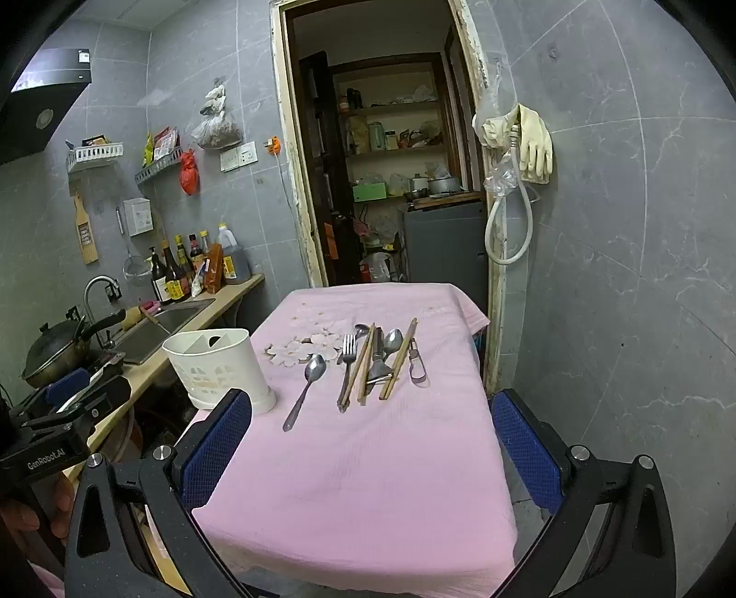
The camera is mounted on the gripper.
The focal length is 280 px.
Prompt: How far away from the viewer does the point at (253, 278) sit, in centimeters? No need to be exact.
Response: 109 centimeters

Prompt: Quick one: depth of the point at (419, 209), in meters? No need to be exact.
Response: 1.28 meters

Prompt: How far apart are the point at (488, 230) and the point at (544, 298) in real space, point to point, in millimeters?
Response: 300 millimeters

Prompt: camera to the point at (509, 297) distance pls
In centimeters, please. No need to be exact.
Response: 103 centimeters

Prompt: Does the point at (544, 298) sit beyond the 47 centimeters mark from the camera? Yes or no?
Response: Yes

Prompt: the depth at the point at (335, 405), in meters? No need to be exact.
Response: 0.41 meters

